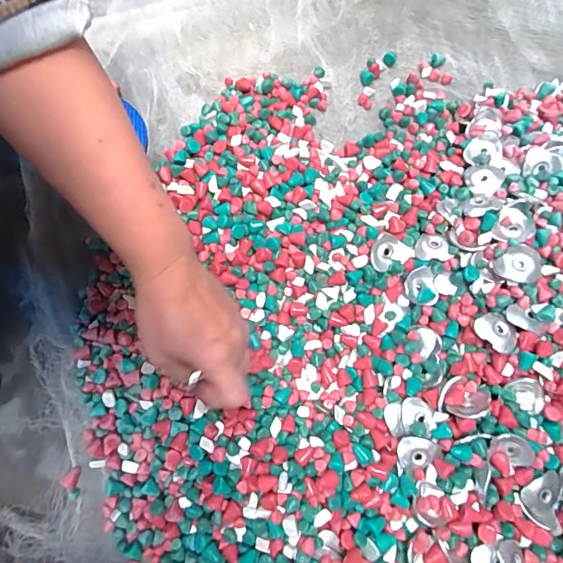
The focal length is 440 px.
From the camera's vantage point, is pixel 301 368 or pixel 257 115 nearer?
pixel 301 368

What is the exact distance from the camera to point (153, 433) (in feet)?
1.279

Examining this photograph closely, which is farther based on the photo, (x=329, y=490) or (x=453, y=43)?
(x=453, y=43)

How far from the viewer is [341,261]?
1.375 ft

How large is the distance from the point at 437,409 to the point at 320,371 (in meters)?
0.106

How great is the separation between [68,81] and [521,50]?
1.600ft

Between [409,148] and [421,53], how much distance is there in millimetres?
125

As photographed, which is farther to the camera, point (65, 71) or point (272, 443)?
point (272, 443)

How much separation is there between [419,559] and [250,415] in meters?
0.173

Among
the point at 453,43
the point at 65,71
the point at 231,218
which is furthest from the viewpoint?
the point at 453,43

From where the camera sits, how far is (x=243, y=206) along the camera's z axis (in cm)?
43.7

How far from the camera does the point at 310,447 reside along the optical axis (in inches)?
14.87

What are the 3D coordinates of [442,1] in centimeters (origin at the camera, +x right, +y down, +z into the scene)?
(17.7, -30.7, 48.4)

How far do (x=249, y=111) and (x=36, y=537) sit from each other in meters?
0.440

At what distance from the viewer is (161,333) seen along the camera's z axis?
30.7cm

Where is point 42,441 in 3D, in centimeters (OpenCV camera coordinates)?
(-22.1, 14.7, 40.7)

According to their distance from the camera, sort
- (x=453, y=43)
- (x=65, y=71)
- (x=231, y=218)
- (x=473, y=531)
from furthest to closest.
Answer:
(x=453, y=43)
(x=231, y=218)
(x=473, y=531)
(x=65, y=71)

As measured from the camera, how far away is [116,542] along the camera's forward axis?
37.6 centimetres

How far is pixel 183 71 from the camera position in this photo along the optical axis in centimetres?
48.5

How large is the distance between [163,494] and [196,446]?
0.051m

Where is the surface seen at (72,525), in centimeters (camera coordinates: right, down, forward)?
(-18.0, 21.0, 38.0)

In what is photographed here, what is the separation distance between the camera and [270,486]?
36.4 cm

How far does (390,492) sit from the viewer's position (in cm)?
36.9
